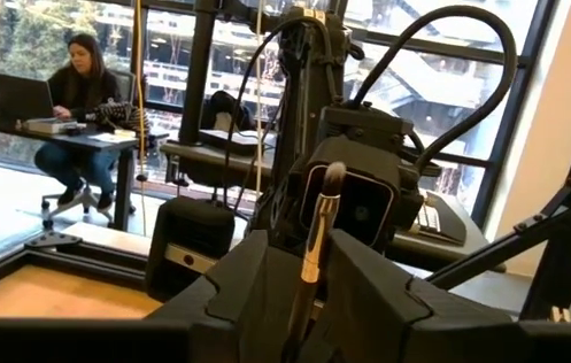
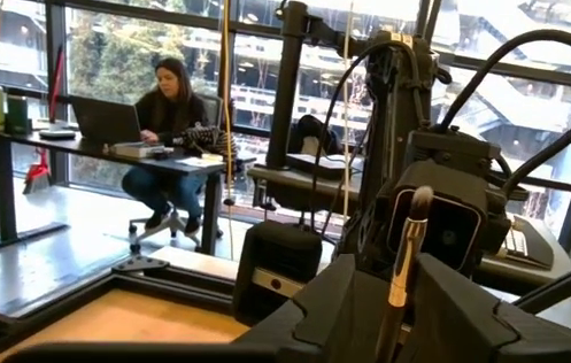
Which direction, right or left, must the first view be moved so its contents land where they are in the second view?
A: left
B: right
B: right
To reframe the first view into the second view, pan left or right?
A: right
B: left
B: left
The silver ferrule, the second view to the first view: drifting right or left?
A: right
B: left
B: left
